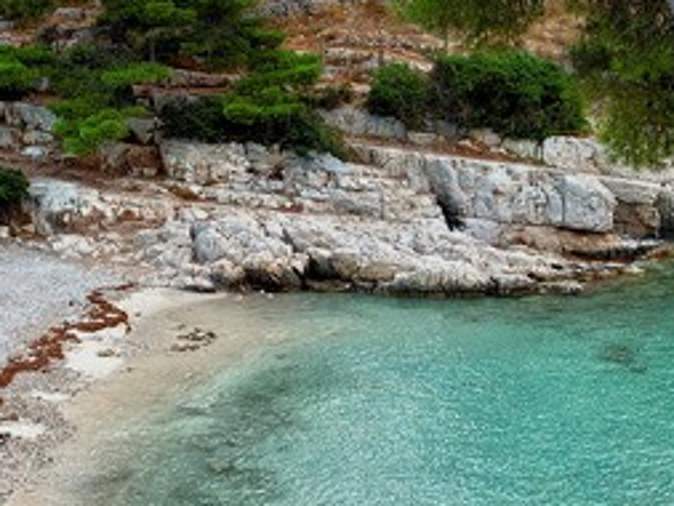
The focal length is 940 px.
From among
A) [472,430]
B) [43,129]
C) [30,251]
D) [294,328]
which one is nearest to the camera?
[472,430]

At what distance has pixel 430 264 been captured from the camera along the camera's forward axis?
1983 centimetres

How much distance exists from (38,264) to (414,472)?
1061cm

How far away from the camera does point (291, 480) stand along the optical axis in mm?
10815

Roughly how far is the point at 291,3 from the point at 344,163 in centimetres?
1021

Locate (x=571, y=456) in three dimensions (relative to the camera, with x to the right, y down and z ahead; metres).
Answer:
(2.90, 2.52, 11.42)

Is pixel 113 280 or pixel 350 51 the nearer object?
pixel 113 280

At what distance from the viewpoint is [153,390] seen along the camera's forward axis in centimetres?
1344

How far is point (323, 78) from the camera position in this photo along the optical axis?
90.9ft

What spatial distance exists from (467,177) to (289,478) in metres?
14.1

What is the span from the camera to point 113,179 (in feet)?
76.4

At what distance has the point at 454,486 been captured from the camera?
35.2 feet

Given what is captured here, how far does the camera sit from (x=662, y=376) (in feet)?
46.9

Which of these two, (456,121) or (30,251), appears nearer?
(30,251)

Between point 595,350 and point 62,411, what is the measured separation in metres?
8.60

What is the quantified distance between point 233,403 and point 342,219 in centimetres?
959

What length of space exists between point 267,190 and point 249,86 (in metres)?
2.59

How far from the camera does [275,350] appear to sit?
50.5ft

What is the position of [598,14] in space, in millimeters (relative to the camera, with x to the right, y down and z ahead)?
(2626, -2385, 9439)

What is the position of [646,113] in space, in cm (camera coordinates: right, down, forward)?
(308, -139, 932)

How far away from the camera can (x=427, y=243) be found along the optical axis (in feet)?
68.8

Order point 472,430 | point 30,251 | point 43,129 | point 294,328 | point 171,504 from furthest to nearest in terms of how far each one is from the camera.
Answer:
point 43,129 → point 30,251 → point 294,328 → point 472,430 → point 171,504

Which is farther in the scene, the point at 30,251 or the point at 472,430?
the point at 30,251
